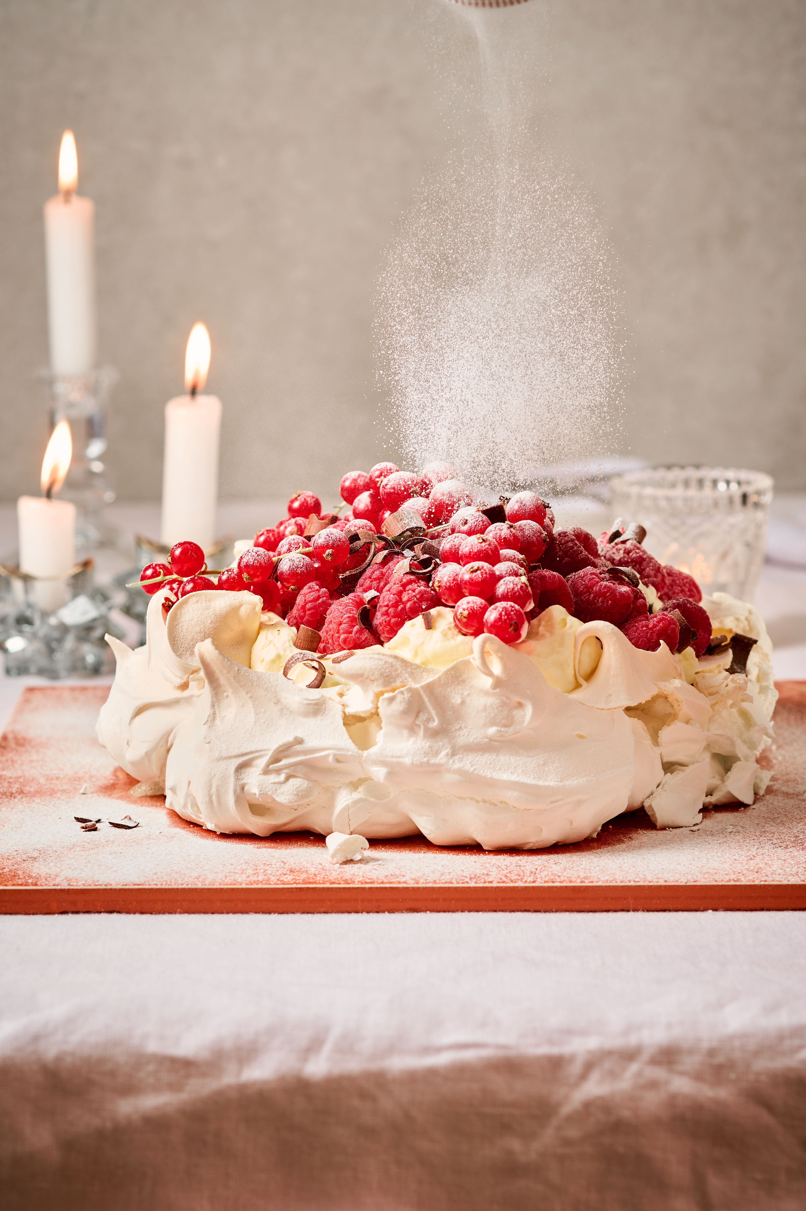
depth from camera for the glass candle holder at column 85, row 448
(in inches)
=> 38.6 inches or so.
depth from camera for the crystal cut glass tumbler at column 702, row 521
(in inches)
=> 33.2 inches or so.
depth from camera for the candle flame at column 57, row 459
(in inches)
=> 32.3 inches or so.
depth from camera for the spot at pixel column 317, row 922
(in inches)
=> 23.2 inches or so.
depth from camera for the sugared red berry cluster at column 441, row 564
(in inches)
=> 25.6 inches or so.
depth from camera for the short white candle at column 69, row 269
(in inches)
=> 36.5 inches or so.
